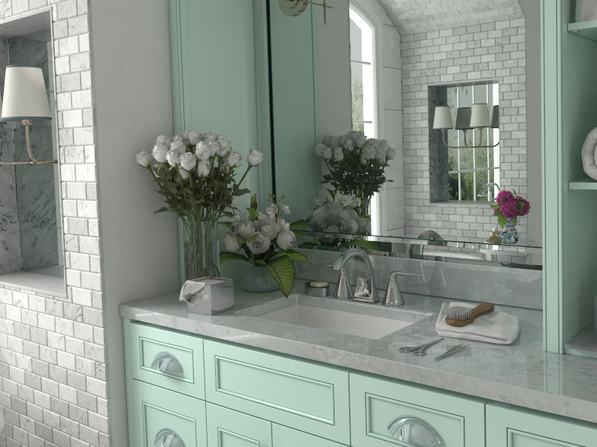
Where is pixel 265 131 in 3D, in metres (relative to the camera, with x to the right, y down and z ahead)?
(-0.15, -0.41, 2.93)

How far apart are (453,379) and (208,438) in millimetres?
993

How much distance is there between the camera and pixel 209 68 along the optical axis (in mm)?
2731

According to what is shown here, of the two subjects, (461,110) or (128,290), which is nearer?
(461,110)

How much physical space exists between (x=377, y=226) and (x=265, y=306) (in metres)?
0.54

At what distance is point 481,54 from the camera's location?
2255 millimetres

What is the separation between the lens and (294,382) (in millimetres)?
2010

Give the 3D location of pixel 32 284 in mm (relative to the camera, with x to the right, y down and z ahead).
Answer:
(-1118, 254, 2874)

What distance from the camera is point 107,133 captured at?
246cm

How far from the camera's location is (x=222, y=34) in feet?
9.10

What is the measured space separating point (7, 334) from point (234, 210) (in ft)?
3.72

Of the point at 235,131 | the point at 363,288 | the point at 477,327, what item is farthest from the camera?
the point at 235,131

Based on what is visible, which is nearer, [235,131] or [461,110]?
[461,110]

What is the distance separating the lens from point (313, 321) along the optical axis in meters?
2.57

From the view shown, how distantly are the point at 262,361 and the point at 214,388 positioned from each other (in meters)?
0.26

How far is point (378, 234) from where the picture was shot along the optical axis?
8.58ft

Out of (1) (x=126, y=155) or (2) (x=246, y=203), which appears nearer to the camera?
(1) (x=126, y=155)

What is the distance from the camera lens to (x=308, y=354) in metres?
1.94

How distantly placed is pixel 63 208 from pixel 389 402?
4.88 feet

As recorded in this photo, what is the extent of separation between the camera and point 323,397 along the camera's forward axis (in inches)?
76.4

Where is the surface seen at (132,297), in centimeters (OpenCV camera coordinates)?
(-63, 28, 258)

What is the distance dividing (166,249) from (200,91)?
2.14 feet

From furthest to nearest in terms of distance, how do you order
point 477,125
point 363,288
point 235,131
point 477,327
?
1. point 235,131
2. point 363,288
3. point 477,125
4. point 477,327
